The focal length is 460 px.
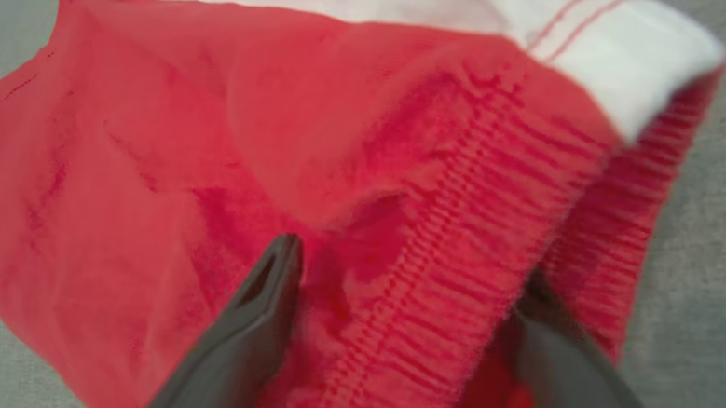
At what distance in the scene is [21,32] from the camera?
0.307 metres

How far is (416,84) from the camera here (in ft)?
0.261

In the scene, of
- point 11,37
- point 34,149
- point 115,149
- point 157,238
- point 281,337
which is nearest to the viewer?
point 281,337

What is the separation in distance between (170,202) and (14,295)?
8.8cm

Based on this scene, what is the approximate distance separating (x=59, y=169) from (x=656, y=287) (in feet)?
0.681

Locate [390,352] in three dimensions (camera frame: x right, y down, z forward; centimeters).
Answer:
(0.5, 2.4, 7.4)

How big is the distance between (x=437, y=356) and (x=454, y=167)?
3.0cm

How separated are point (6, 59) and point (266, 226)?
295 mm

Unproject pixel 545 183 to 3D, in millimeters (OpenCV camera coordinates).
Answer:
(26, -3, 64)

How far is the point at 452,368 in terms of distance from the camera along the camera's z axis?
72mm

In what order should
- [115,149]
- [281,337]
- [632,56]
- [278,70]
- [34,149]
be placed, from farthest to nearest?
[34,149], [115,149], [278,70], [281,337], [632,56]

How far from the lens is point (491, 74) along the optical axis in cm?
7.1

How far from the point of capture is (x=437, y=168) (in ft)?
0.244

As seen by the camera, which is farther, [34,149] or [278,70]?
[34,149]

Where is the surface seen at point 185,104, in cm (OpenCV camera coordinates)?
(-6.0, -3.4, 15.7)

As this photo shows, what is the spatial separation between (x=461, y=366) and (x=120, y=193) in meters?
0.137

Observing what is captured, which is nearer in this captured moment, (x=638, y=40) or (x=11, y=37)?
(x=638, y=40)

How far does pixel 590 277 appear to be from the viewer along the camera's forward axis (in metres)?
0.084

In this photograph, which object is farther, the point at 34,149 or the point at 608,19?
the point at 34,149

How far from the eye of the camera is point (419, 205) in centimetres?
7.6

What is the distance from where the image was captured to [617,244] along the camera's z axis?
0.267 feet

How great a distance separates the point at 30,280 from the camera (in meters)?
0.175
